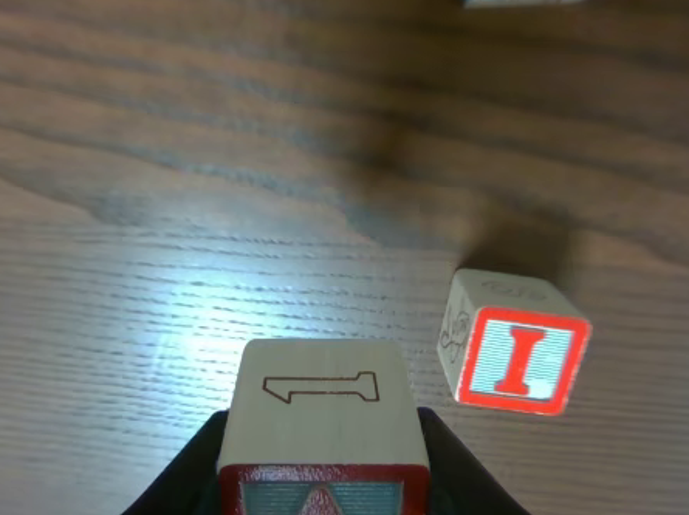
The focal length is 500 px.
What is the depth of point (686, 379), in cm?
16.5
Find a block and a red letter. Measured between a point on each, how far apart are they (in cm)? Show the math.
Block: pixel (322, 461), depth ≈ 6.8 cm
Red letter: pixel (525, 336), depth ≈ 13.1 cm
Gap across the image ≈ 5.5 cm
Depth gap = 13.1 − 6.8 = 6.3 cm
Straight-line distance = √(gap across the image² + depth gap²) = √(5.5² + 6.3²) = 8.4 cm
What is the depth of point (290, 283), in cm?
16.3
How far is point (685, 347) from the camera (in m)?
0.162
